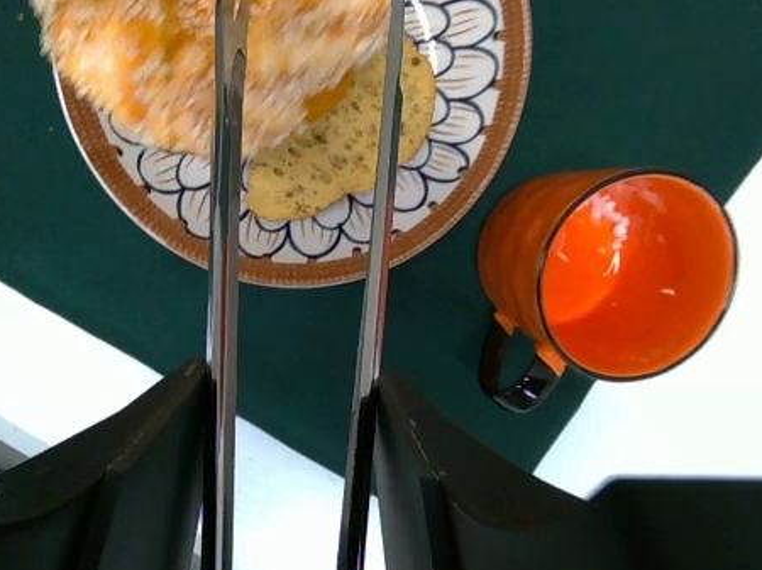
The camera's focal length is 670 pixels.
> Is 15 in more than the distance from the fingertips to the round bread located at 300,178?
yes
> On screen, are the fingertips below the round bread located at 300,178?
yes
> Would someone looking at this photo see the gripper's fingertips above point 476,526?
yes
